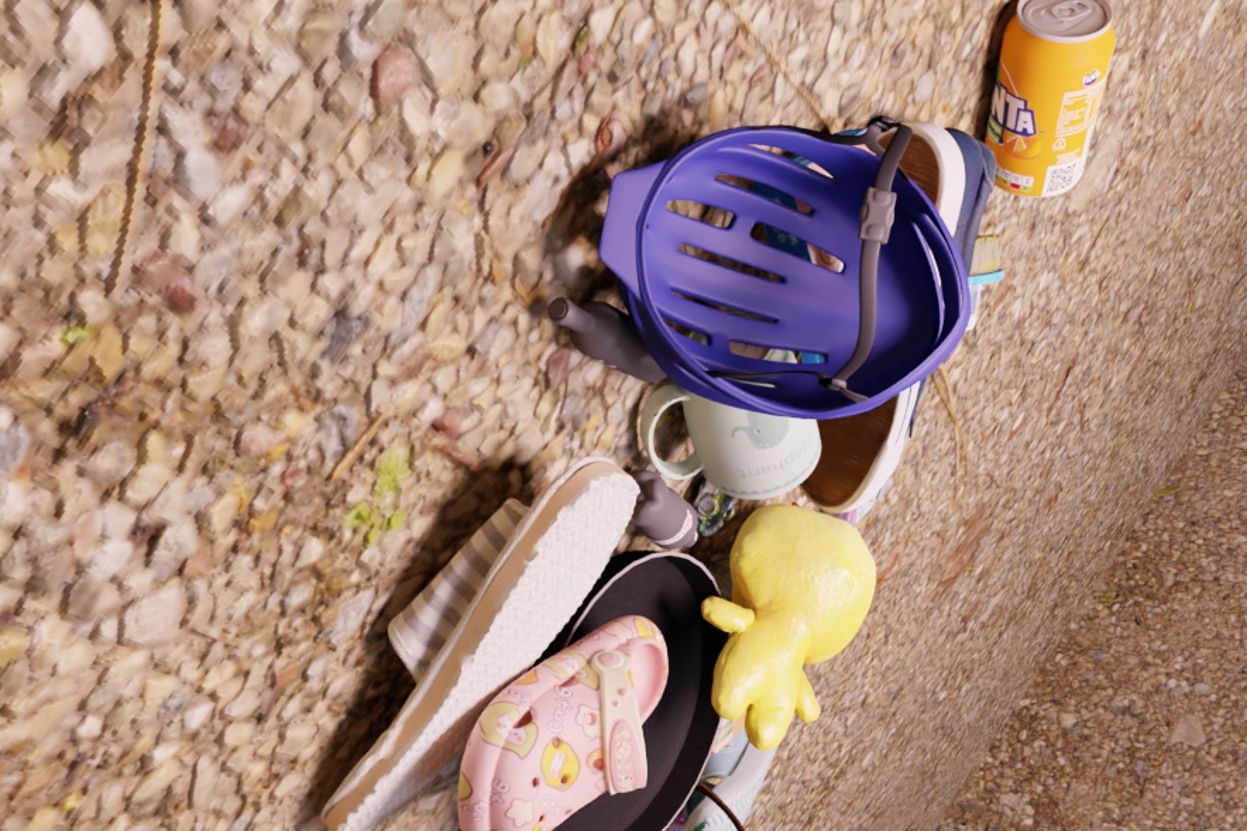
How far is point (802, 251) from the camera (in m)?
0.800
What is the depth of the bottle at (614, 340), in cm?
70.3
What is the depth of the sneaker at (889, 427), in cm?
94.5
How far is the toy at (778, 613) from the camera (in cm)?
95.5
